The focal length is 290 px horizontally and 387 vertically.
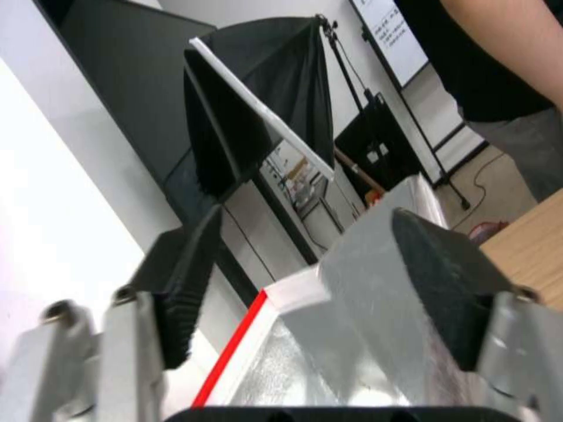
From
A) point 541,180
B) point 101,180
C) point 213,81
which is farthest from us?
point 213,81

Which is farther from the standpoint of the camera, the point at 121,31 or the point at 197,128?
the point at 197,128

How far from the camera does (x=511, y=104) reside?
57.5 centimetres

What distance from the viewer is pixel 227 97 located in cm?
109.9

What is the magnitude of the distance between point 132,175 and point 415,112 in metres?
2.28

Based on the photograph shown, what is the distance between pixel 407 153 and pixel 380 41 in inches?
30.67

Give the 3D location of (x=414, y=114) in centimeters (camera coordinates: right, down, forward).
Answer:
(112.7, -62.8, 240.8)

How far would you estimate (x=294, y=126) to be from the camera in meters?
1.10

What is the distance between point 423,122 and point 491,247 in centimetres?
212.6

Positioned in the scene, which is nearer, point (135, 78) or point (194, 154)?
point (135, 78)

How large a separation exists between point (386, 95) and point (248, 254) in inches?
69.46

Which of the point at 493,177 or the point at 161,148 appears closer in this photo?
the point at 161,148

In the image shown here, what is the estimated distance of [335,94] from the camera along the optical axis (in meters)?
2.44

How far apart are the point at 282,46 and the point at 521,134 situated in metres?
0.80

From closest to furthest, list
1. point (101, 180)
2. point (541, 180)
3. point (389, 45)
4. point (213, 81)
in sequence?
point (541, 180), point (101, 180), point (213, 81), point (389, 45)

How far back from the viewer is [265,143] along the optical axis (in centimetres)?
120.6

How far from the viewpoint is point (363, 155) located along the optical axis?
2.56 m

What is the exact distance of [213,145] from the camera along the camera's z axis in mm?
947

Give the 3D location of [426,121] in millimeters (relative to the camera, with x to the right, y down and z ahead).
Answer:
(1228, -587, 2409)

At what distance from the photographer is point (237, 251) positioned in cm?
107.2

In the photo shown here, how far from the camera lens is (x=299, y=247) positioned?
1376 mm

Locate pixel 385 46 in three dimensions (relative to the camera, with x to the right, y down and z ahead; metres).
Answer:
(0.750, -0.902, 2.043)

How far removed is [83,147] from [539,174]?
1.12 meters
